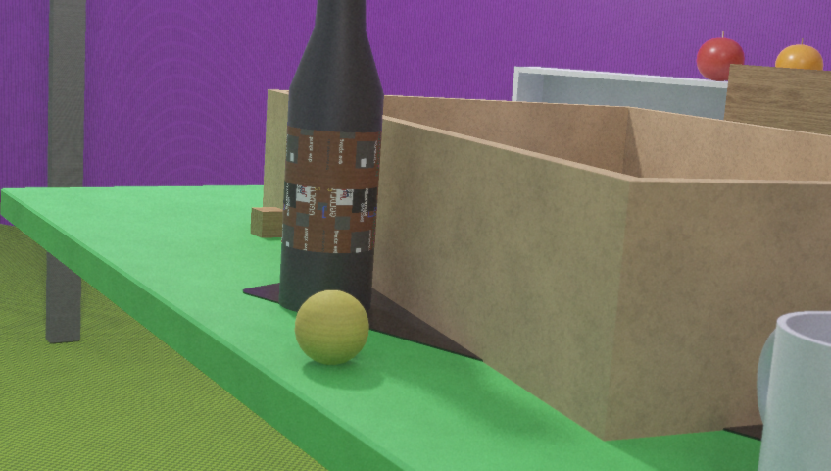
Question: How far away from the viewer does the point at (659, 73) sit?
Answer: The distance between the lens and the point at (659, 73) is 323.4 cm.

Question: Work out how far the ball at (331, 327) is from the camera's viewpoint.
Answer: The distance from the camera to the ball at (331, 327) is 57.7 cm.

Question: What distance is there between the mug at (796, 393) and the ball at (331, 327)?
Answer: In the real scene, the mug at (796, 393) and the ball at (331, 327) are separated by 25.1 cm, point to point.

